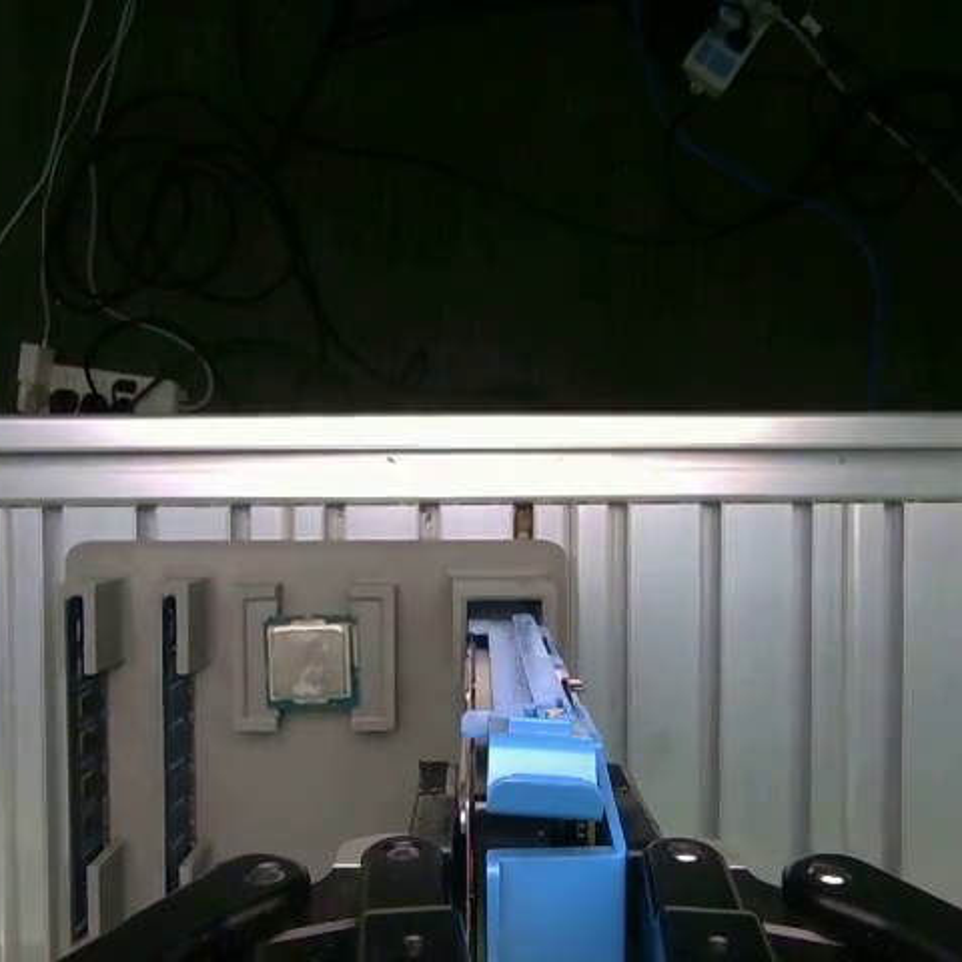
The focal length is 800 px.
Right or left: which way would the processor need to move to be horizontally centred in the frame?

right

Please say whether the processor is narrow enough for gripper fingers that open to 2 centimeters.

no

